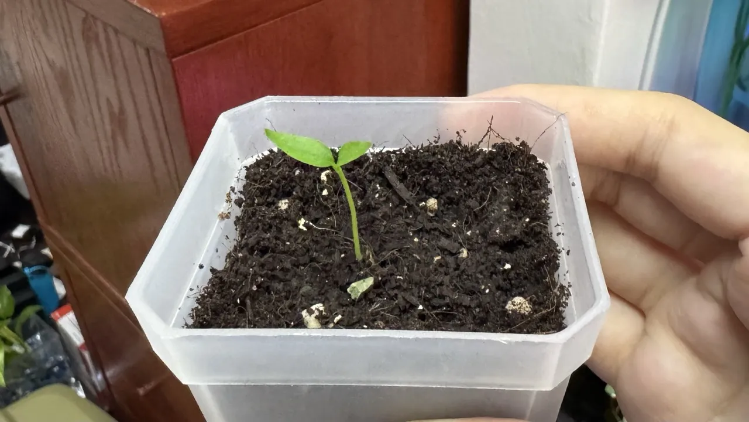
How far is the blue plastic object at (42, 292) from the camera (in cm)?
34.2
